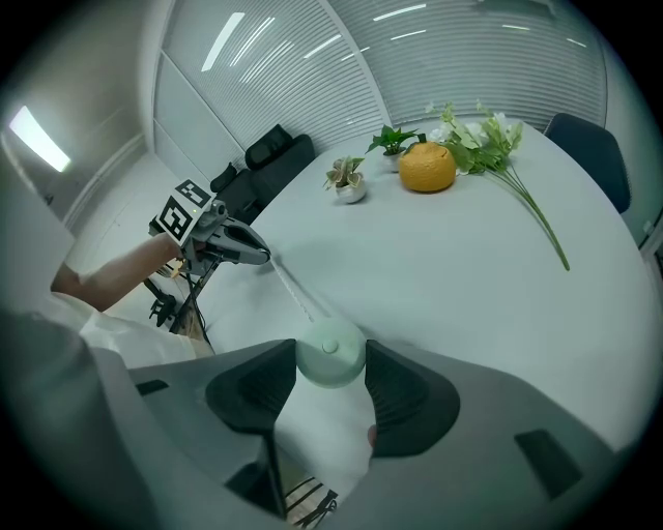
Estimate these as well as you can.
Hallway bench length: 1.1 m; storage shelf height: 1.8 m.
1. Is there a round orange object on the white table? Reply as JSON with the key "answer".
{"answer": "yes"}
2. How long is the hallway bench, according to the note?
1.1 m
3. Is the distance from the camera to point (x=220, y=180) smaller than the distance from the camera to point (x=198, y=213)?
no
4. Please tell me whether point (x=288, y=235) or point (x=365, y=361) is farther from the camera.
point (x=288, y=235)
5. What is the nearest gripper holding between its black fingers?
A round, pale green tape measure
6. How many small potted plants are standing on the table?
Two
